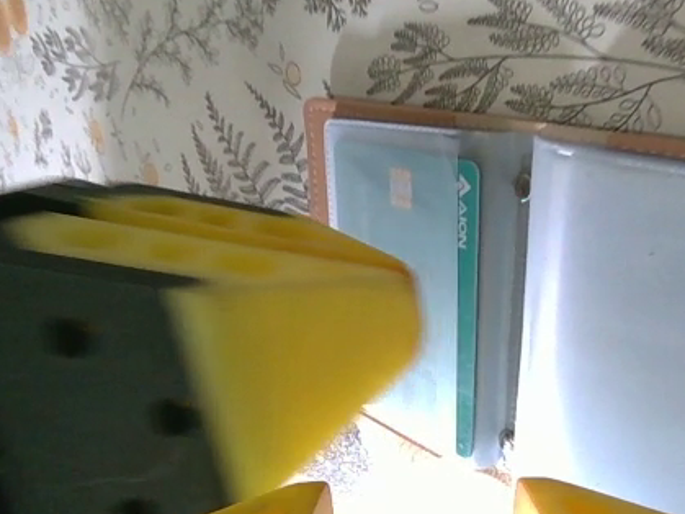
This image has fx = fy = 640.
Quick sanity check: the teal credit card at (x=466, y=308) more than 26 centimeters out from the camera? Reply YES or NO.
NO
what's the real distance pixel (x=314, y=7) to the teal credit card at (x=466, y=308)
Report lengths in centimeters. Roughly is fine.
Roughly 10 centimeters
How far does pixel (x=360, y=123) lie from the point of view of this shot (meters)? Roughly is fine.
Roughly 0.19 meters
